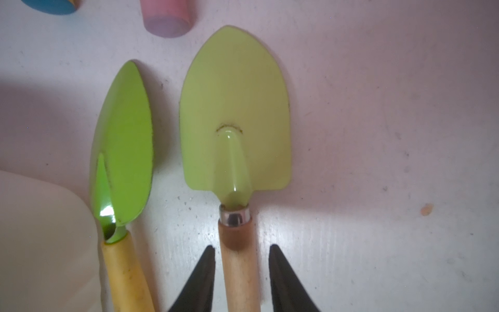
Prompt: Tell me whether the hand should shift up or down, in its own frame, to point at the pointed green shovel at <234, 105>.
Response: up

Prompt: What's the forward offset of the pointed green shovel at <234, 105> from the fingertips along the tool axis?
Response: 46 mm

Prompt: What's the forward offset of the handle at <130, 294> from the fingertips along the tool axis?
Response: 6 mm

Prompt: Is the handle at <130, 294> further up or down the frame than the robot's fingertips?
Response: down

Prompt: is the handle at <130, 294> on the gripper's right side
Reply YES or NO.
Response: NO

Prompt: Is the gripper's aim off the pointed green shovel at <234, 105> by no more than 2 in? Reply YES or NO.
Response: NO

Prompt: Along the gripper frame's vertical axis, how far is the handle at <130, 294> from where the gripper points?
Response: down 49 mm

